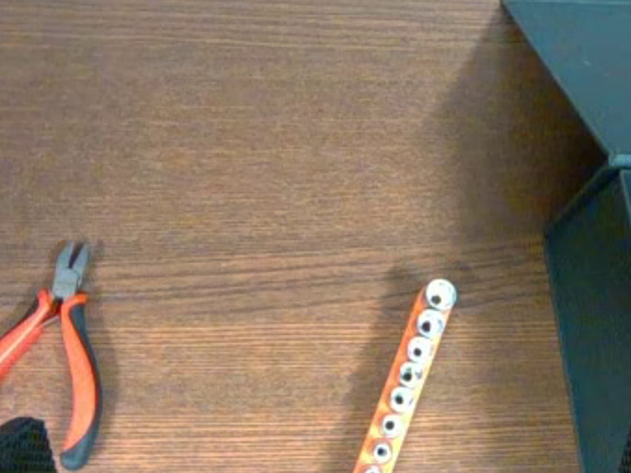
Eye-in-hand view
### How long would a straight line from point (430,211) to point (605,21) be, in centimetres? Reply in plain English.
The segment joining point (430,211) and point (605,21) has a length of 18.0 centimetres.

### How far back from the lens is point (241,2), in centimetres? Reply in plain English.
The distance from the camera to point (241,2) is 38.9 centimetres.

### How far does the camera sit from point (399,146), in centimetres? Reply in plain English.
Measured from the camera, point (399,146) is 35.5 centimetres away.

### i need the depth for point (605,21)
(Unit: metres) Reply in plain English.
The estimated depth of point (605,21) from the camera is 0.381 metres.

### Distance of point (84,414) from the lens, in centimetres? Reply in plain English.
The distance from the camera to point (84,414) is 28.3 centimetres.

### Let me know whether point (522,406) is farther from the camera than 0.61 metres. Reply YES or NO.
NO

